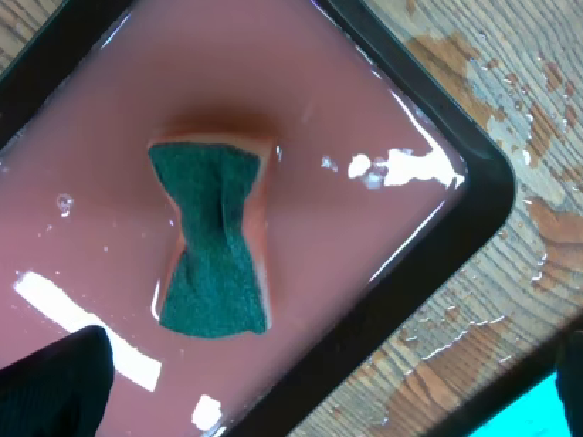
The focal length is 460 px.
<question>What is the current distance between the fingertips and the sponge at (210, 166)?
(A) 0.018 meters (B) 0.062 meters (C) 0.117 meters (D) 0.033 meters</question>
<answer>(C)</answer>
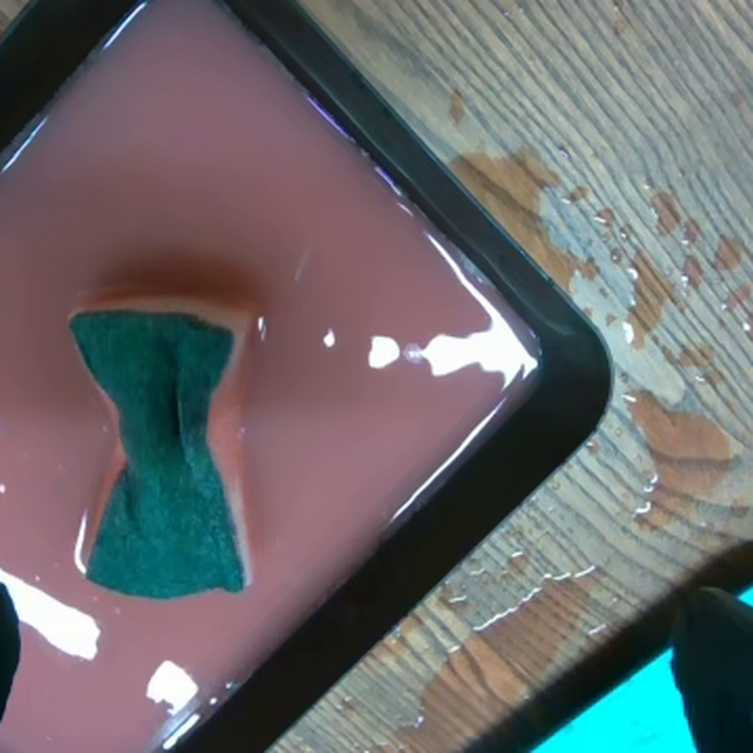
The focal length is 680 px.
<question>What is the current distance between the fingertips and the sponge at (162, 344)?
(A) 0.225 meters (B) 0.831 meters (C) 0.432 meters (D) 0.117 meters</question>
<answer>(D)</answer>
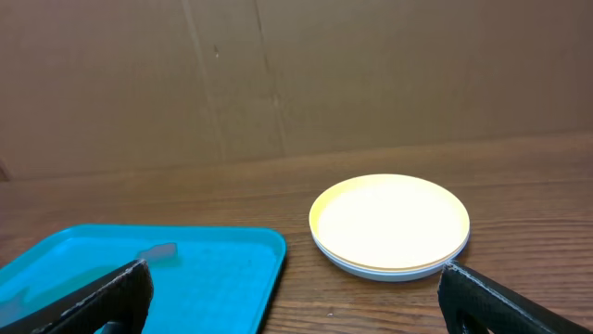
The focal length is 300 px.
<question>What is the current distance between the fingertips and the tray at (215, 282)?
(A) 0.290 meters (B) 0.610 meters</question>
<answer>(A)</answer>
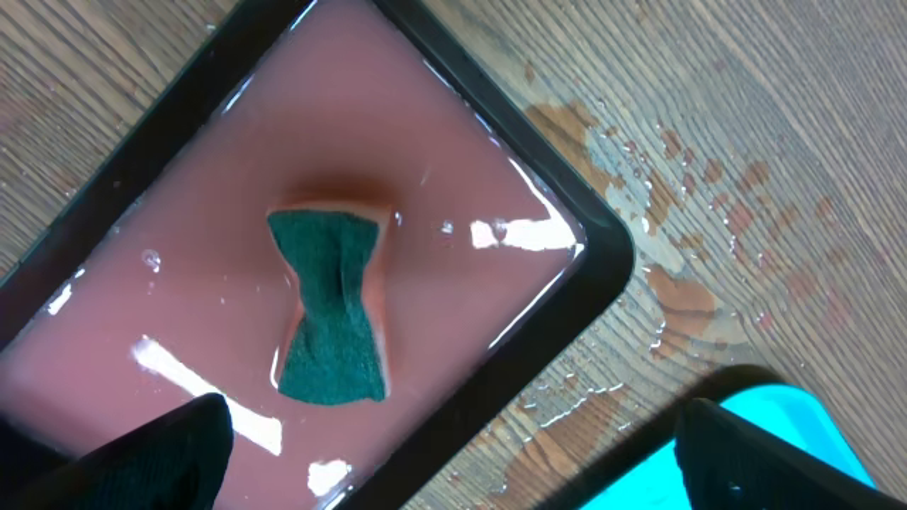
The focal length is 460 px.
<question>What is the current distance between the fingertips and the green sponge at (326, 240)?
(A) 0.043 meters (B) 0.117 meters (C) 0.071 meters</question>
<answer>(B)</answer>
